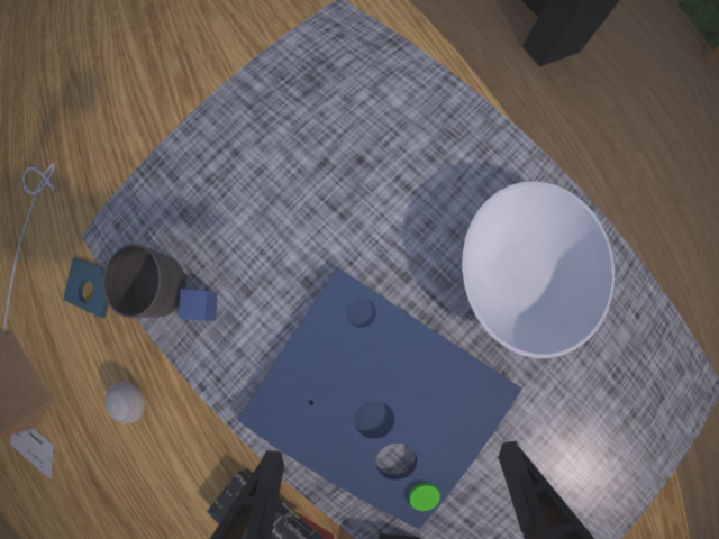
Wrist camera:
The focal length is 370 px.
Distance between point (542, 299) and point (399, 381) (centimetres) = 14.8
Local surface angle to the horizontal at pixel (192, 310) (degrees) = 0
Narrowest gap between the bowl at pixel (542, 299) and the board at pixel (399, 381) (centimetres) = 3.0
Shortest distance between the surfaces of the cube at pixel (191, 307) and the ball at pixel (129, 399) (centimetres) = 8.6
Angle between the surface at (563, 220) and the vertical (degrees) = 35
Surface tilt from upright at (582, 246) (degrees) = 34
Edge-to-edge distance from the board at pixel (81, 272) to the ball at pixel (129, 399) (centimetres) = 6.8
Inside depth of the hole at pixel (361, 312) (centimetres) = 0.4
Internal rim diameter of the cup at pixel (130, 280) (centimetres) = 5.8
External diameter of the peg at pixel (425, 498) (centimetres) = 2.6
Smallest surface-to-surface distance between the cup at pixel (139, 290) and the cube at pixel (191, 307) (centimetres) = 0.7
